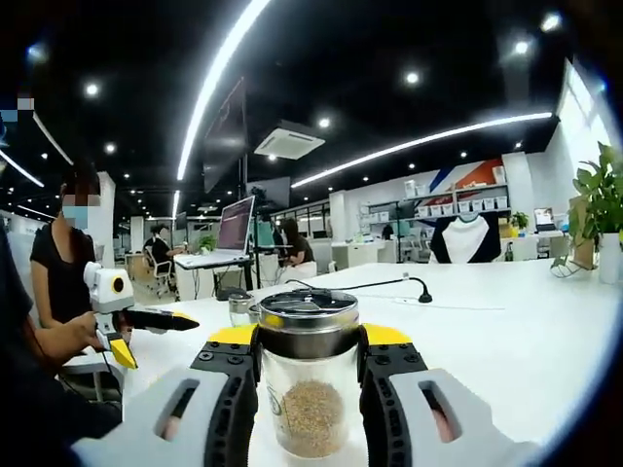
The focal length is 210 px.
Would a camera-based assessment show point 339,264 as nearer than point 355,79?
No

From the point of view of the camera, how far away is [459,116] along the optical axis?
8.120 feet

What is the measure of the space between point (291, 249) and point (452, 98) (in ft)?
10.956

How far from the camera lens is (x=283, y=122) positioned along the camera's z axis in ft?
8.744

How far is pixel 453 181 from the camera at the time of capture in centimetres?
408.8

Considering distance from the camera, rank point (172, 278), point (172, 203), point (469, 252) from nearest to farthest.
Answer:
1. point (469, 252)
2. point (172, 278)
3. point (172, 203)

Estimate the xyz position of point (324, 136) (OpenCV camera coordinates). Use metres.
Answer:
(0.273, -1.773, 3.473)

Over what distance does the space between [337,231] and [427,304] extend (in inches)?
211.37

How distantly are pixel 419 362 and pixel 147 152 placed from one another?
470.3 centimetres

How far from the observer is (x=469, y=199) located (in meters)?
3.528

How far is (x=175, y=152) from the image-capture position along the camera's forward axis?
128.88 inches

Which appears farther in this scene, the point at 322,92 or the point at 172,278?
the point at 172,278

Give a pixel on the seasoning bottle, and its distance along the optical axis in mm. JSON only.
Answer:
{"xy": [310, 389], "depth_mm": 78}

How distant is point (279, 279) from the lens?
6.925 feet

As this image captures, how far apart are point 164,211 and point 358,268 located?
20.390ft

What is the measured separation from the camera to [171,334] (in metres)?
0.302

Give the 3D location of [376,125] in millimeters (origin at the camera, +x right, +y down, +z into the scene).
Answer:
(1197, -1935, 3207)

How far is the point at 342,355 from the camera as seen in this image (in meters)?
0.084
